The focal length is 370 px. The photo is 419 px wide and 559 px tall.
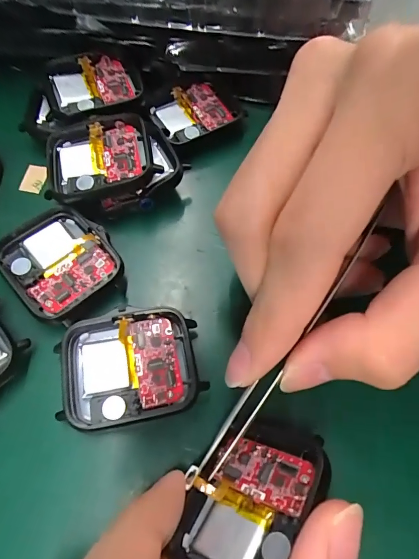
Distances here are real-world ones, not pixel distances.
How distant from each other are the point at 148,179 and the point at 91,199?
0.025m

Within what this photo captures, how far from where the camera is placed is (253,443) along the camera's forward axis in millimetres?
114

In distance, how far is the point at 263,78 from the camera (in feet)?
0.616

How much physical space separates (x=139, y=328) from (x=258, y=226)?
0.058 m

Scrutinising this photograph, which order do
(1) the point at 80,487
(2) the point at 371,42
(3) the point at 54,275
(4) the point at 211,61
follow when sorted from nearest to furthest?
(2) the point at 371,42, (1) the point at 80,487, (3) the point at 54,275, (4) the point at 211,61

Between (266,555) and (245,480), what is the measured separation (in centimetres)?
2.1

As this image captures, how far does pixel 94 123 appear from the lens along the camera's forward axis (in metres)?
0.159

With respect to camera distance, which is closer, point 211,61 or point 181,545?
point 181,545

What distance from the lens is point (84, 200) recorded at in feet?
0.488

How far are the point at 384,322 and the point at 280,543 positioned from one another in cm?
6.0

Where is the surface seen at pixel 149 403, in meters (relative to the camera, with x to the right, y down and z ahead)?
(-0.020, 0.041, 0.121)

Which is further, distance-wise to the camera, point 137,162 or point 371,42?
point 137,162

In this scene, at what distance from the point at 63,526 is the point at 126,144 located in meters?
0.139

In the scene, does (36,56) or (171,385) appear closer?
(171,385)

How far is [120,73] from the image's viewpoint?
17.7 cm

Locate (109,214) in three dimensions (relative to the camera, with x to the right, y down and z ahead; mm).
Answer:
(-42, -27, 155)

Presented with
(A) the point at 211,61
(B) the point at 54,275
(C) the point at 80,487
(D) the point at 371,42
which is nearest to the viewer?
(D) the point at 371,42

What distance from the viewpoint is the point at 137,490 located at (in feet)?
0.378

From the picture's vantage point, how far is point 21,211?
16.1 centimetres

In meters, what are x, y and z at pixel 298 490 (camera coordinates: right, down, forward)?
(0.024, 0.056, 0.099)

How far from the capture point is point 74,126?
15.9 cm

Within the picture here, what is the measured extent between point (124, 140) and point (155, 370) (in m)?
0.097

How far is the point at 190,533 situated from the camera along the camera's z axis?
10.5 centimetres
